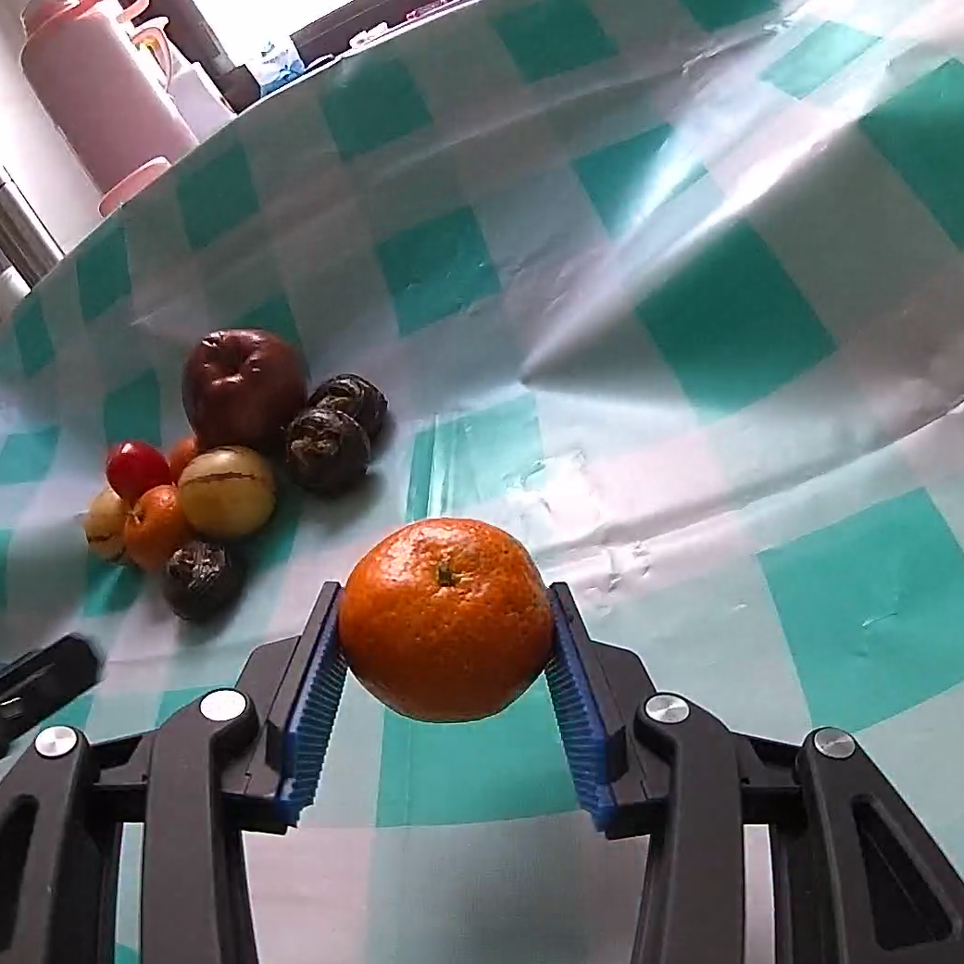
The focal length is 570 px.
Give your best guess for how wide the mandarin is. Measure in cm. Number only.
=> 4.2
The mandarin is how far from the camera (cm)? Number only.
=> 9.9
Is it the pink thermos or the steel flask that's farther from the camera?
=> steel flask
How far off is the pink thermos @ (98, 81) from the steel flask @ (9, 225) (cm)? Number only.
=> 21.4
